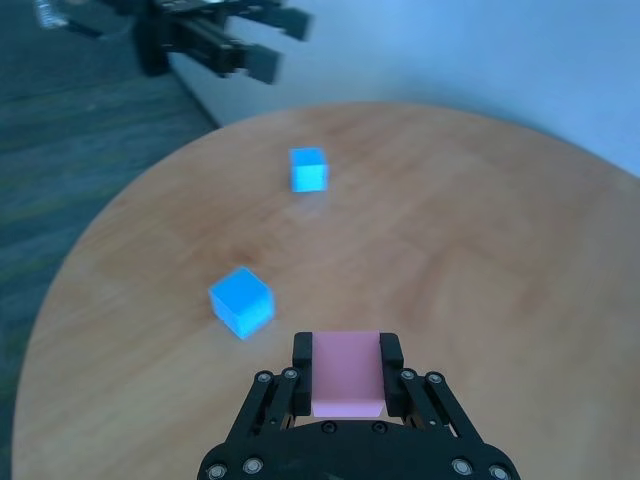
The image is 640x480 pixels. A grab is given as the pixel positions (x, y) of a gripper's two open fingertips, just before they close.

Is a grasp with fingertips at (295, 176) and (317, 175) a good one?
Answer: No

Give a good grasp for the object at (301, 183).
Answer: [[281, 178], [332, 175]]

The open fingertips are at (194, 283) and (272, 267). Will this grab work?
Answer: No

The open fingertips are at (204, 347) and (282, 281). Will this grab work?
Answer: Yes

